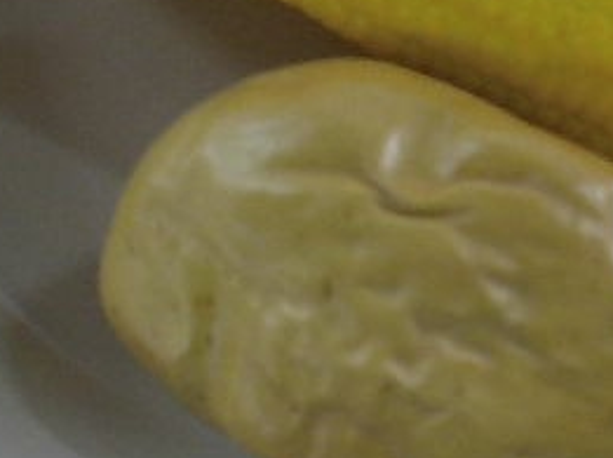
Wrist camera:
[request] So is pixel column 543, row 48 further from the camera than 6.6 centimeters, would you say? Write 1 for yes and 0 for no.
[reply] 1
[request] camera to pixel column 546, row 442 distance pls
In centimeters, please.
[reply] 13.0 centimeters
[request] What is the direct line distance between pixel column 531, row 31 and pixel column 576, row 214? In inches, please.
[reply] 1.1 inches
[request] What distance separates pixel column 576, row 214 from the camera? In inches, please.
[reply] 5.1 inches
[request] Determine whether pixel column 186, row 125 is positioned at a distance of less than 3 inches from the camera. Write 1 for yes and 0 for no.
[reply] 0
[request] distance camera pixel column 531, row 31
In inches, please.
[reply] 5.6 inches
